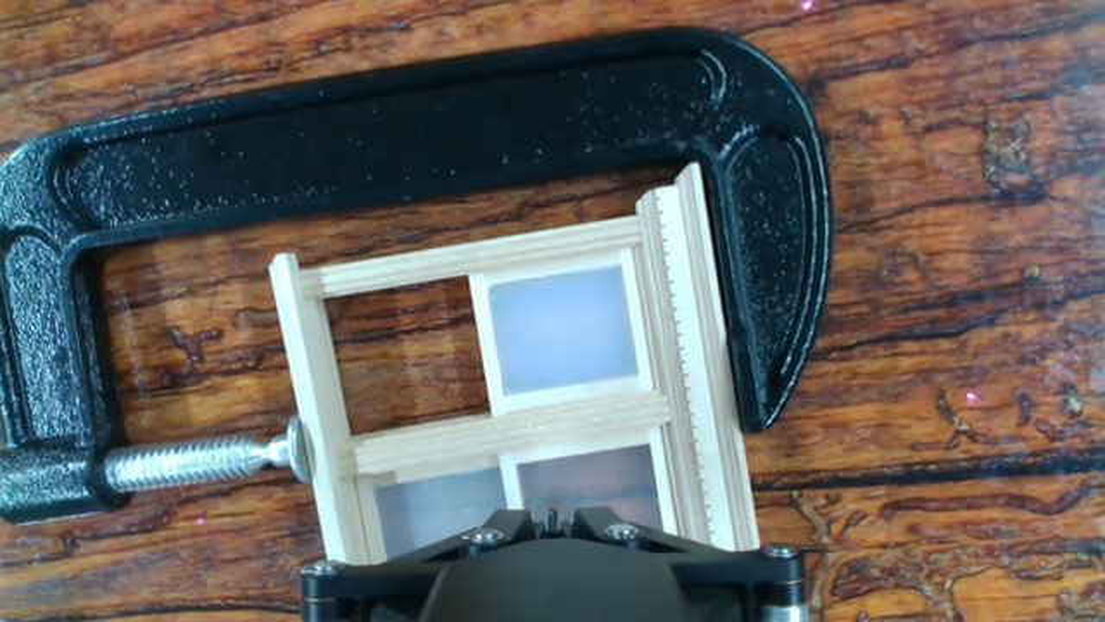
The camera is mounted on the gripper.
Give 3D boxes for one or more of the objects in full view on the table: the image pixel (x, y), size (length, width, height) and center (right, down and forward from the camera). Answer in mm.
- miniature wooden window frame: [681, 403]; [147, 126, 24]; [-12, 30, 276] mm

